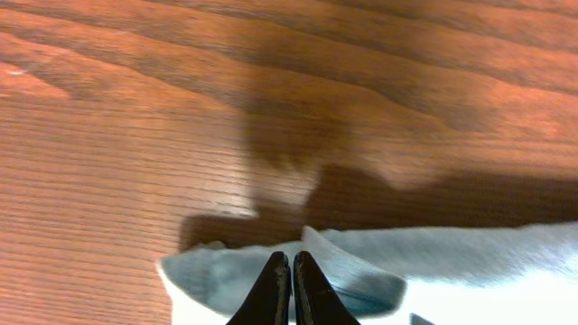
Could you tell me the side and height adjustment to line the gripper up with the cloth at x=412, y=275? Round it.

right by 4 cm / down by 1 cm

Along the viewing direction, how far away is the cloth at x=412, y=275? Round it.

10 cm

